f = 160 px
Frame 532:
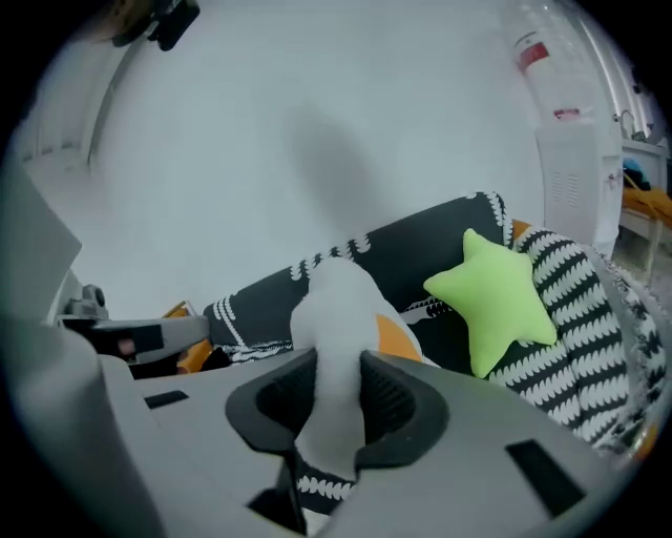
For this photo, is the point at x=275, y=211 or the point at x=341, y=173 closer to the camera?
Looks like the point at x=341, y=173.

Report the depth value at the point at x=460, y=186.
426 mm.

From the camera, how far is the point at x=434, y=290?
About 369 mm.

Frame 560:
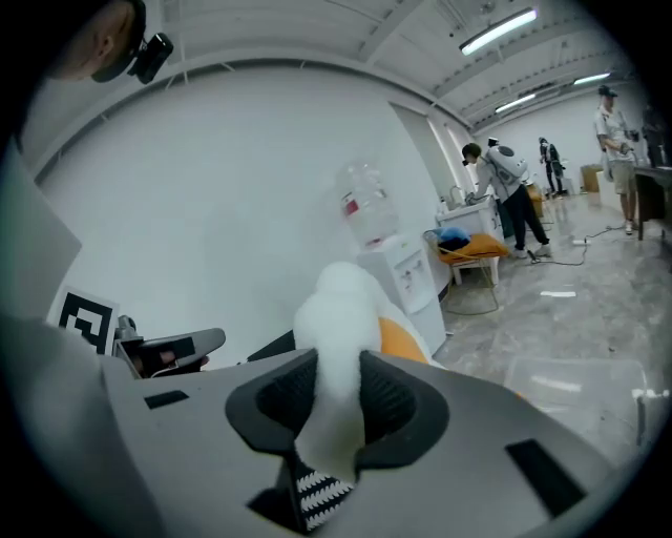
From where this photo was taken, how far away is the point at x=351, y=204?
The camera is 868 mm from the point at x=351, y=204.

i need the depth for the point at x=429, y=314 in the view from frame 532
Looks like 480 mm.

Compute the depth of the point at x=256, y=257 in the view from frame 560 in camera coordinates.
Depth: 767 mm.

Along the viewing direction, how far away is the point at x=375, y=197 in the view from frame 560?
Looks like 829 mm.

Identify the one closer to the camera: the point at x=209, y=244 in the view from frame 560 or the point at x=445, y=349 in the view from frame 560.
The point at x=209, y=244 in the view from frame 560 is the nearer one.

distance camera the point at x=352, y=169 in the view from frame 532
Looks like 451 mm.

